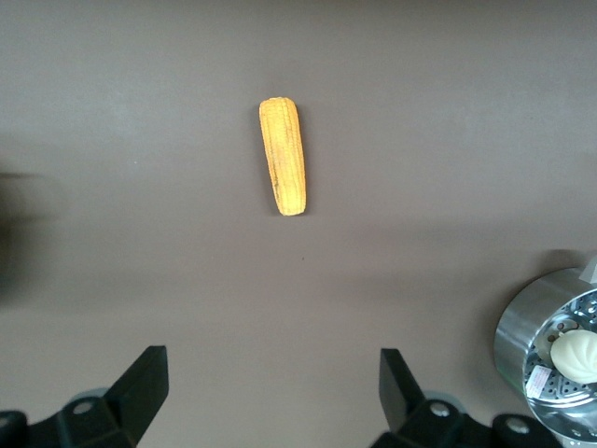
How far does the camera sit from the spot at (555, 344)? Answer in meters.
0.558 metres

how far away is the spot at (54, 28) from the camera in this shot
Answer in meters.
0.475 metres

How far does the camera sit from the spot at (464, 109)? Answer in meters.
0.500 metres

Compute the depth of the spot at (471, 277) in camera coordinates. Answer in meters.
0.548 metres

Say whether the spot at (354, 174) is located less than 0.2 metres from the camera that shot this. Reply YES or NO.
NO

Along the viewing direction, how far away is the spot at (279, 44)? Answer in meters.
0.481 metres

